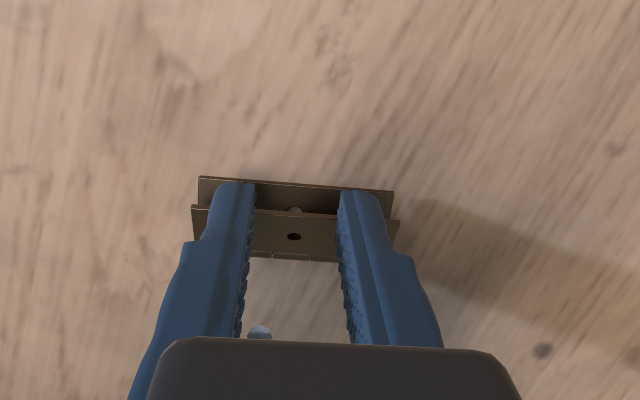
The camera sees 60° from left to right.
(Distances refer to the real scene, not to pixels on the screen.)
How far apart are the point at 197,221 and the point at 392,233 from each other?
0.061m

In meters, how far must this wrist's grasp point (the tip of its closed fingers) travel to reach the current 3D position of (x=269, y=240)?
0.017

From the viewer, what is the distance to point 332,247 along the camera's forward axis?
18.2cm

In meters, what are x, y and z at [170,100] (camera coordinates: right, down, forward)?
(-0.045, -0.030, 0.170)

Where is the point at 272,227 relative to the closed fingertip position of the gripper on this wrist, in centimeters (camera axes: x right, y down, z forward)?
(-0.8, 0.5, 0.5)

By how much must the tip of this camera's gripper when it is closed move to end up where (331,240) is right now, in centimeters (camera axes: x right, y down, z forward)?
(1.1, 0.9, 1.1)

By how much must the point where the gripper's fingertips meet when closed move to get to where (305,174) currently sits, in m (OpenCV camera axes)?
(0.002, -0.012, 0.013)

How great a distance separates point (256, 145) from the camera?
17.7cm

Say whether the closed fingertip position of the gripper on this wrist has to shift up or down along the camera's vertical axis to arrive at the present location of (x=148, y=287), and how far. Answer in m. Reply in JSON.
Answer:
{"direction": "down", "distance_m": 0.027}

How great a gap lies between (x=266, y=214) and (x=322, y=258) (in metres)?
0.030

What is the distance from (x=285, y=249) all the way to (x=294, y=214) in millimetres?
19

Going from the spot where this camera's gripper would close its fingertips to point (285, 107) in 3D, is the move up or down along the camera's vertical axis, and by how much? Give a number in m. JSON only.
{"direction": "up", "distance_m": 0.032}

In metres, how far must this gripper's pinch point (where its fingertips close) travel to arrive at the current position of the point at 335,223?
0.013

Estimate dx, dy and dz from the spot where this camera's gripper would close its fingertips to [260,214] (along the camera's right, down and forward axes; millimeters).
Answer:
(-11, 1, 0)

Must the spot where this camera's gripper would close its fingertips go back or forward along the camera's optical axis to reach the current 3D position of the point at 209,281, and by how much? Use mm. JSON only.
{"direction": "back", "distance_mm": 55}

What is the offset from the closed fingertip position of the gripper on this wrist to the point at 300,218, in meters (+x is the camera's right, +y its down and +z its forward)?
(0.001, 0.002, 0.001)

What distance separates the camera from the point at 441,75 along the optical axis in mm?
170

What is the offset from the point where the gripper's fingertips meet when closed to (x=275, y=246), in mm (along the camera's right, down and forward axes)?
(-7, 12, 14)

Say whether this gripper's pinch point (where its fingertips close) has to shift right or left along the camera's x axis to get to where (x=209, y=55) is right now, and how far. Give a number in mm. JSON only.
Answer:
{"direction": "left", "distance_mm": 25}

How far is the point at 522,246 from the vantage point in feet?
0.645
